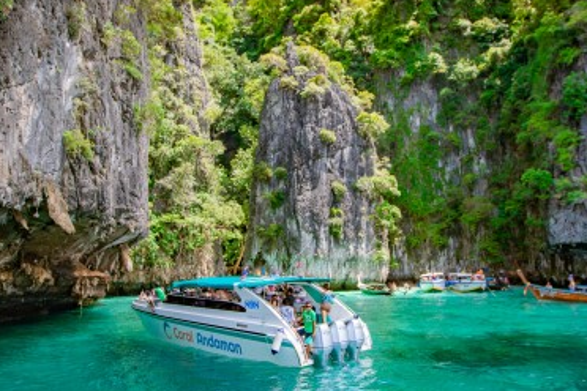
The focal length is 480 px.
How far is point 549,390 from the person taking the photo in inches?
367

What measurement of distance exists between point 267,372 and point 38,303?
14.4m

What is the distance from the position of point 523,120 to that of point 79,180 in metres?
31.0

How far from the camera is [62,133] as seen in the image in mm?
13067

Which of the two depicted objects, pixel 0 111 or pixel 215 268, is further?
pixel 215 268

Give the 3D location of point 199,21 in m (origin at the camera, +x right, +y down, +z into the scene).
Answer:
(-9.22, -17.16, 48.23)

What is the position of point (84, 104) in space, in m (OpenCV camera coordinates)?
(-6.18, -2.67, 14.51)

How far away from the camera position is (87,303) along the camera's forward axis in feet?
84.5

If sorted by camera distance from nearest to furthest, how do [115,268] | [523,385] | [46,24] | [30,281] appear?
1. [523,385]
2. [46,24]
3. [30,281]
4. [115,268]

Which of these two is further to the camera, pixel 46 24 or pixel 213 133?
pixel 213 133

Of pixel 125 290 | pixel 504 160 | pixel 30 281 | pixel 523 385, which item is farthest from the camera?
pixel 504 160

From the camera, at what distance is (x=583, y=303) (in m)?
23.4

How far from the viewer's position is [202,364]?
12.2 metres

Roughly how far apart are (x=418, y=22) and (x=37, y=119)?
122 ft

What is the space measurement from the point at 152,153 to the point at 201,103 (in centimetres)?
761

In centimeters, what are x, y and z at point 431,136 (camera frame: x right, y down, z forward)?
(1176, -500, 4051)

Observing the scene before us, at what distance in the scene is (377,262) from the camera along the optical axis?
3451cm

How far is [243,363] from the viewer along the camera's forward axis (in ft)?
40.4

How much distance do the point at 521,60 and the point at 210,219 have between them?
2771 cm

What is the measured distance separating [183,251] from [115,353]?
1520cm

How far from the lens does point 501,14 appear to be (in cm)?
4219

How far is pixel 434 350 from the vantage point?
13.3 meters

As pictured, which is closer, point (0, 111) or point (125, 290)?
point (0, 111)
